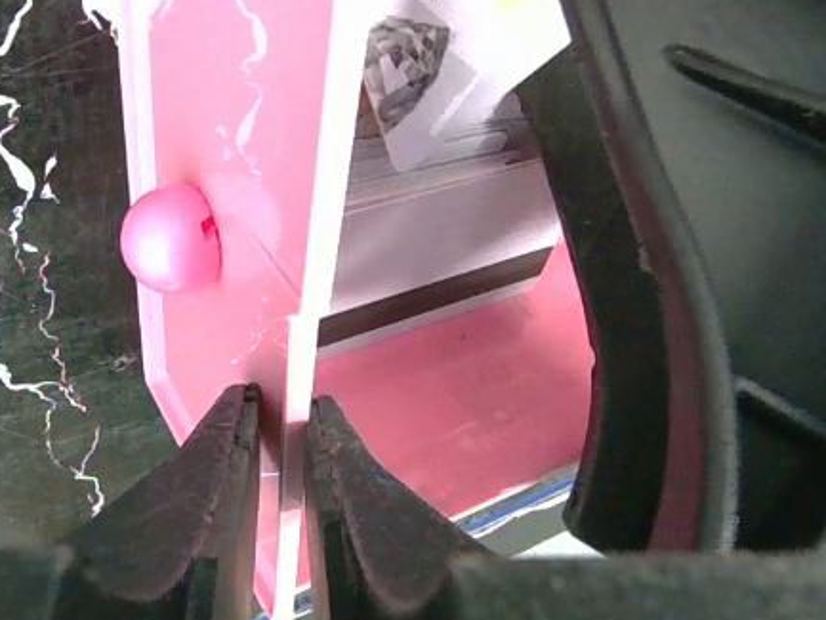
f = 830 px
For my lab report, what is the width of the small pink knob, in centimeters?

1.6 centimetres

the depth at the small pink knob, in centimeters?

13.1 centimetres

